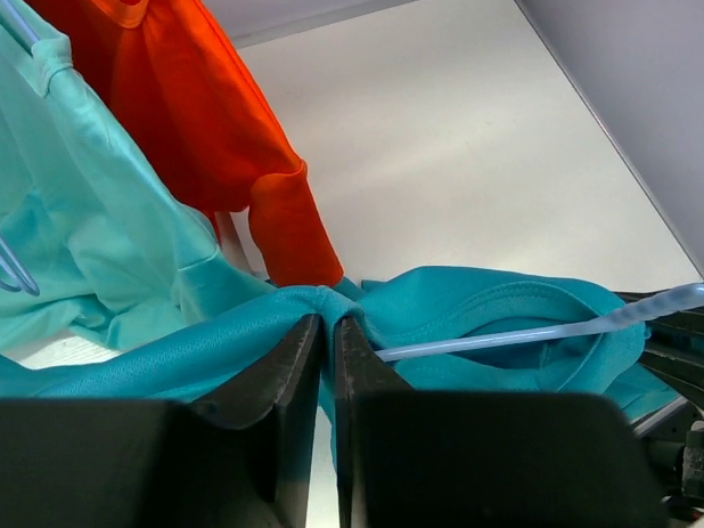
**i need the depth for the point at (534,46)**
About 74.2 centimeters.

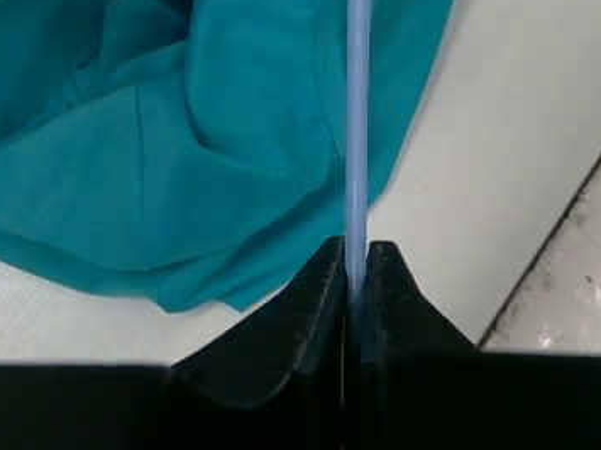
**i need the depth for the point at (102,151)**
About 30.7 centimeters.

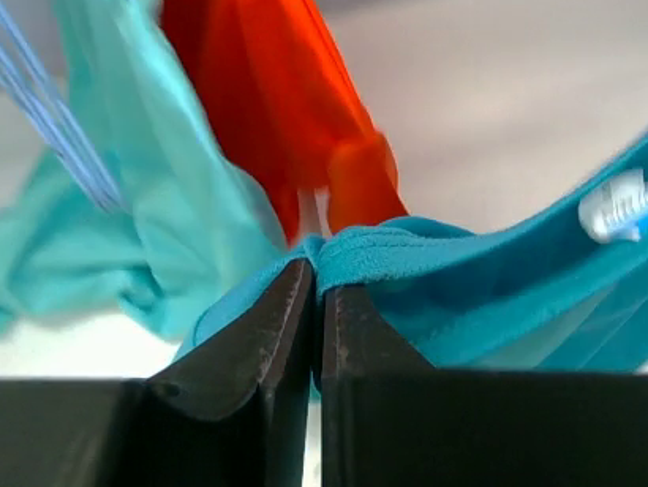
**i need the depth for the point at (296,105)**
About 39.4 centimeters.

